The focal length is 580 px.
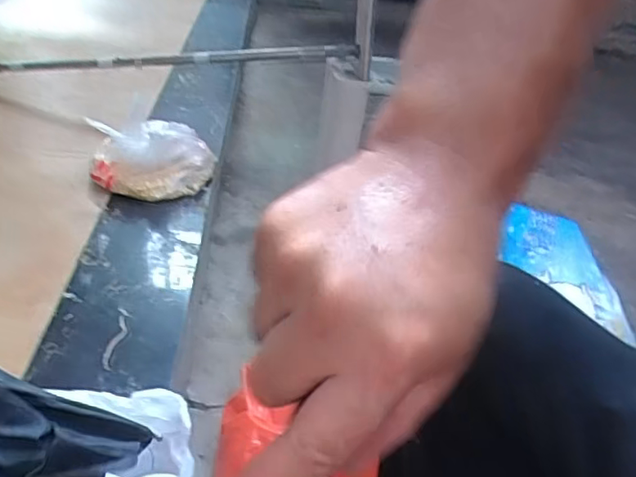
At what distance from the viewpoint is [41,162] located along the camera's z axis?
1.441m

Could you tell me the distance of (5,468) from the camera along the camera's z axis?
0.779 feet

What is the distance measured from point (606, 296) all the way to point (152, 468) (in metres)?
0.862

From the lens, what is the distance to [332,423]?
0.612 ft

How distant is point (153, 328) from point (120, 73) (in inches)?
46.95

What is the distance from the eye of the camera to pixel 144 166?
1318 mm

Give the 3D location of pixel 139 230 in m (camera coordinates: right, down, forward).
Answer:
(-0.369, -0.016, 1.195)

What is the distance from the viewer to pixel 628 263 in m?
1.580

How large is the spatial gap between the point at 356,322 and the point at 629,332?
1031mm

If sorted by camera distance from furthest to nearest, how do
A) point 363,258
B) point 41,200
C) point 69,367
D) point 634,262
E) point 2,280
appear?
point 634,262 → point 41,200 → point 2,280 → point 69,367 → point 363,258

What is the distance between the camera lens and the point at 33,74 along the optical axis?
1917 millimetres

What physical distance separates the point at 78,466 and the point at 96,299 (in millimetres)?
792

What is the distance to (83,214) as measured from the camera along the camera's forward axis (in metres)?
1.245

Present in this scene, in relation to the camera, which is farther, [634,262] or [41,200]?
[634,262]

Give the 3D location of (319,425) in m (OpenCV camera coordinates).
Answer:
(0.000, 0.061, 0.188)

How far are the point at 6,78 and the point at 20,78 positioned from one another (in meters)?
0.053

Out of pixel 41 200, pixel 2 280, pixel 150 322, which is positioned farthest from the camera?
pixel 41 200

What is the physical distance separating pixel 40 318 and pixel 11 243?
0.964 feet

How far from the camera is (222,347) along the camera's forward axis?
3.759 feet

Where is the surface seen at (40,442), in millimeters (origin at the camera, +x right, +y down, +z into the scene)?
(-116, 85, 242)

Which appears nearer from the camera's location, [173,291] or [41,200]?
[173,291]

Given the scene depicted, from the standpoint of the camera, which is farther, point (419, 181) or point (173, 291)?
point (173, 291)

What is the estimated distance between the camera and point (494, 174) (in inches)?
8.59
